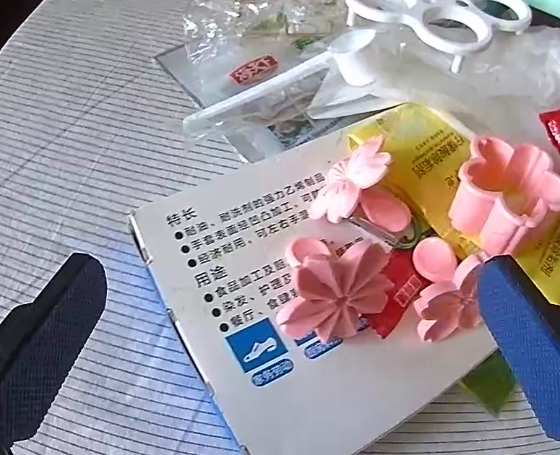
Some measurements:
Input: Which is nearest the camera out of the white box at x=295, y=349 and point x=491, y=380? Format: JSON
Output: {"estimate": "white box at x=295, y=349"}
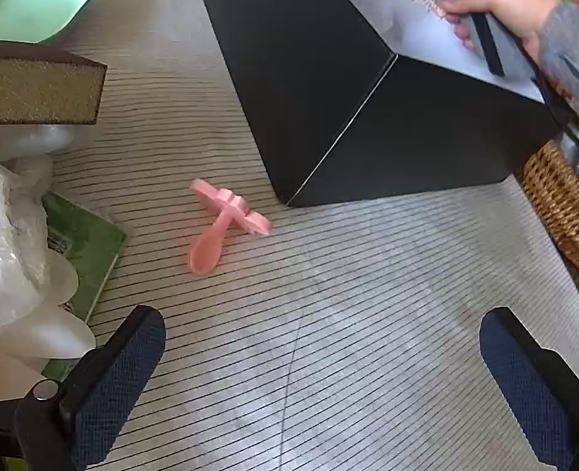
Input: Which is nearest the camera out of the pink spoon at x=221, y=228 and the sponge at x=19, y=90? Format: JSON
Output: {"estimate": "sponge"}
